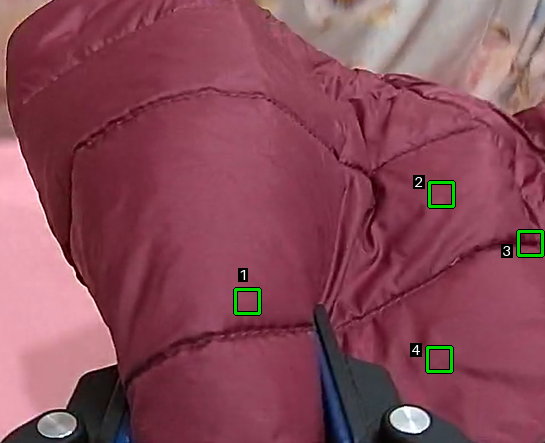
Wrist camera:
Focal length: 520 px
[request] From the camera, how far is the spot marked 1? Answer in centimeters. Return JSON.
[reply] {"answer_cm": 9.8}
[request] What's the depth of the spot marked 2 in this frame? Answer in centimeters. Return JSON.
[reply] {"answer_cm": 15.6}
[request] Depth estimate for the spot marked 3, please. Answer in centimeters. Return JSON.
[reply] {"answer_cm": 15.8}
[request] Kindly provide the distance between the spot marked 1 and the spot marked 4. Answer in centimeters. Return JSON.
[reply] {"answer_cm": 5.6}
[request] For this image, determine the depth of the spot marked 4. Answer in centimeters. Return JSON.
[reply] {"answer_cm": 12.3}
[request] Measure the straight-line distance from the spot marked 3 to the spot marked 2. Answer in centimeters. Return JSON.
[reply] {"answer_cm": 3.7}
